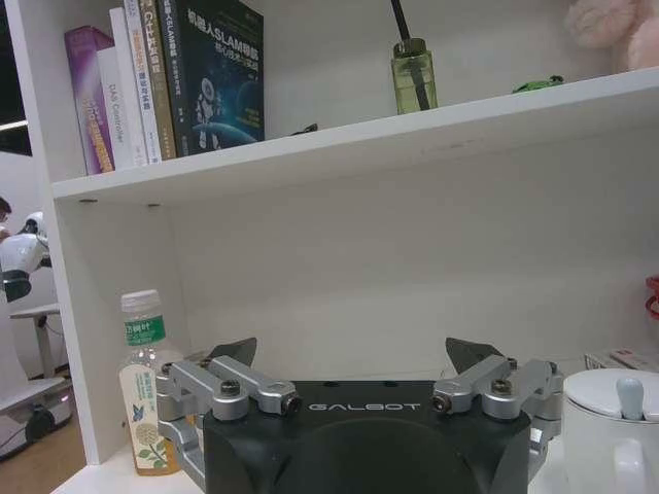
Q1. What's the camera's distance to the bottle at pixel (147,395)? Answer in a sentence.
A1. Its depth is about 436 mm.

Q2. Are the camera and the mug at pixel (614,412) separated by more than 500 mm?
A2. no

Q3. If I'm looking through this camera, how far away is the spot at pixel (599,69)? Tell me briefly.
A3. Looks like 569 mm.

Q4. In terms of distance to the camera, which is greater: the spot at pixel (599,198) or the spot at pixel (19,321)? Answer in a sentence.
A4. It would be the spot at pixel (19,321).

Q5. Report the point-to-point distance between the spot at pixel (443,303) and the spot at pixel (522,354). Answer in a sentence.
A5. I get 141 mm.

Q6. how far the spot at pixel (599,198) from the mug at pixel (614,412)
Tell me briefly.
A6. Just about 412 mm.

